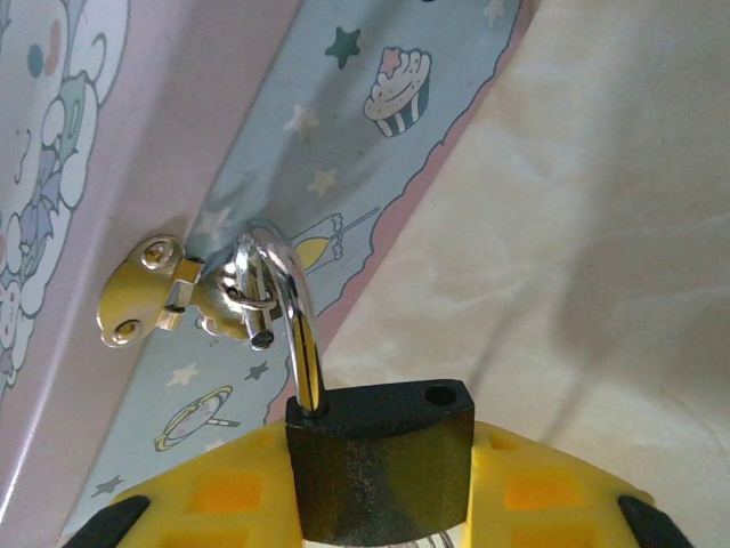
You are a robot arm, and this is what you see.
1. How far off is the point at (646, 517) from whoever took this picture?
(A) 0.062 metres
(B) 0.092 metres
(A)
2. What is the depth value of the point at (611, 409)?
(A) 0.044 metres
(B) 0.090 metres
(C) 0.021 metres
(B)
3. The point at (325, 282) is further than the point at (262, 332) by how much (m)?
0.021 metres
4. Note to self: check how much farther the point at (536, 46) is from the camera than the point at (224, 153). Measure in m.
0.021 metres
5. Range to the point at (592, 138)?
(A) 0.094 metres
(B) 0.053 metres
(A)
